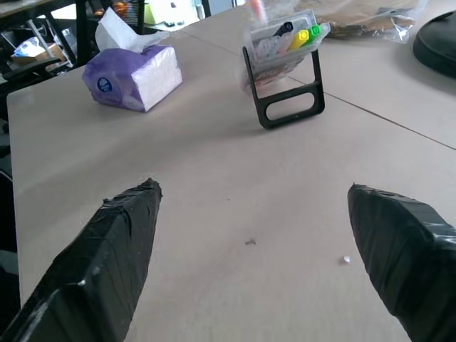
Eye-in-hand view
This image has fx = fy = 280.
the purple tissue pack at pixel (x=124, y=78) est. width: 8.0 cm.
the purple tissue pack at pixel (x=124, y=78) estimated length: 14.2 cm.
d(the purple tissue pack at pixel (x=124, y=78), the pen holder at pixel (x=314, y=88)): 23.8 cm.
